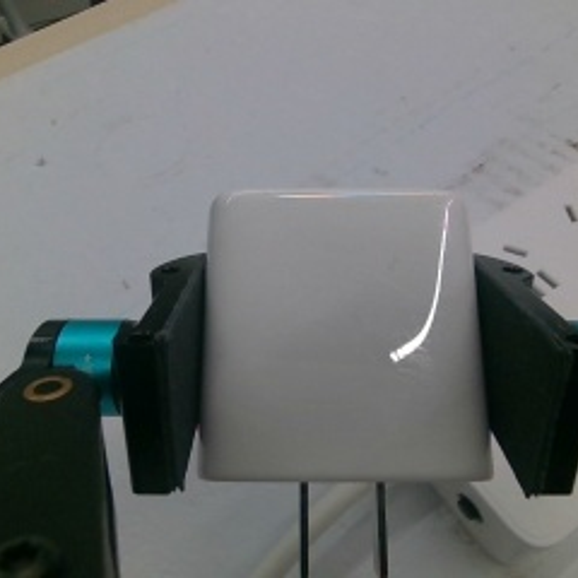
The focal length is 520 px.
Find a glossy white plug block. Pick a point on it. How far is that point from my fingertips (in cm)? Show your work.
Where the fingertips would meet: pixel (333, 323), depth ≈ 11.4 cm
Glossy white plug block: pixel (343, 381), depth ≈ 7.9 cm
Forward = object depth - fingertip depth = 7.9 - 11.4 = -3.5 cm
Right of the fingertips ≈ -0.1 cm
Down from the fingertips ≈ 0.7 cm
Straight-line distance = √(forward² + right² + down²) = √((-3.5)² + (-0.1)² + 0.7²) = 3.6 cm
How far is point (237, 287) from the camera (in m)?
0.081
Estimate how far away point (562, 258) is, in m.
0.176
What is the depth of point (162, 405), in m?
0.067
